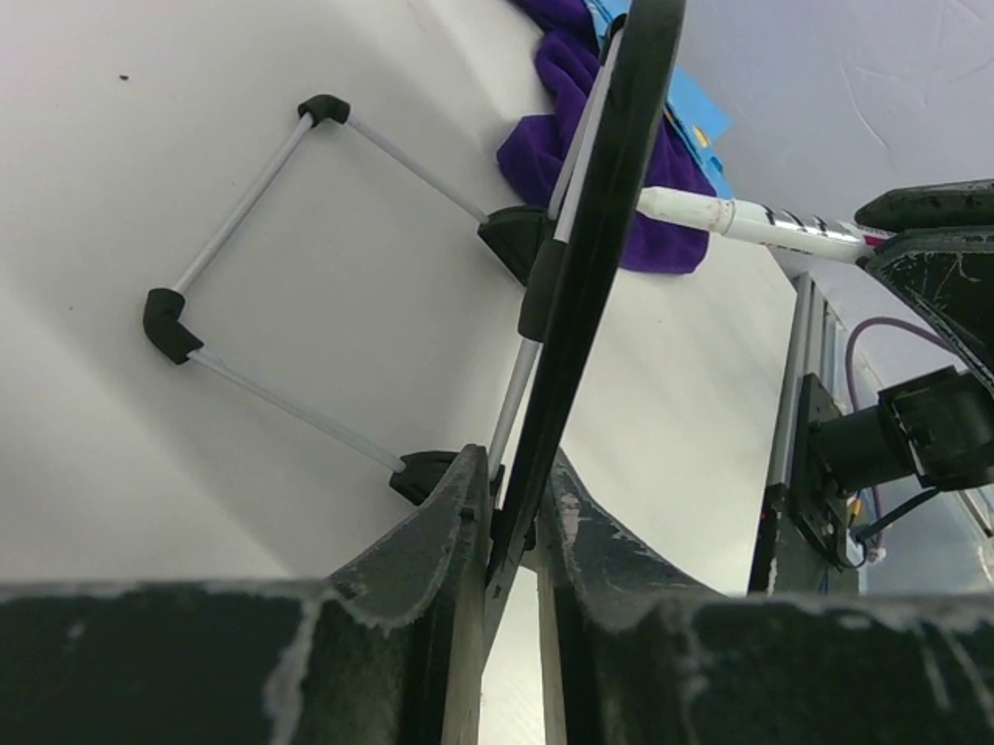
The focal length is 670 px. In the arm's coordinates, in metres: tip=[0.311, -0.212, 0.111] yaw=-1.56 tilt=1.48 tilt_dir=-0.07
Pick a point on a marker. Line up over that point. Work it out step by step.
Marker: pixel (831, 239)
Where the gripper would land: (294, 568)
Gap right in the picture ≈ 0.057 m
Gap up in the picture ≈ 0.057 m
Picture right, in the arm's axes = (cos(yaw), sin(yaw)) = (cos(-1.56), sin(-1.56)) = (0.011, -1.000)
Picture up, in the arm's axes = (-sin(yaw), cos(yaw)) = (1.000, 0.011)
Move = gap right × picture right + gap up × picture up = 0.057 × (0.011, -1.000) + 0.057 × (1.000, 0.011) = (0.058, -0.056) m
Goal = tip + move = (0.311, -0.212) + (0.058, -0.056) = (0.369, -0.268) m
Distance to move = √(0.058² + (-0.056)²) = 0.081 m
Lined up already (within 0.02 m)? 0.081 ≥ 0.02, so no
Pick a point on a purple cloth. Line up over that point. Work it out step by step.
Purple cloth: pixel (667, 247)
Where the gripper would land: (294, 568)
Gap right in the picture ≈ 0.241 m
Gap up in the picture ≈ 0.282 m
Picture right, in the arm's axes = (cos(yaw), sin(yaw)) = (cos(-1.56), sin(-1.56)) = (0.011, -1.000)
Picture up, in the arm's axes = (-sin(yaw), cos(yaw)) = (1.000, 0.011)
Move = gap right × picture right + gap up × picture up = 0.241 × (0.011, -1.000) + 0.282 × (1.000, 0.011) = (0.285, -0.238) m
Goal = tip + move = (0.311, -0.212) + (0.285, -0.238) = (0.596, -0.450) m
Distance to move = √(0.285² + (-0.238)²) = 0.371 m
Lined up already (within 0.02 m)? 0.371 ≥ 0.02, so no
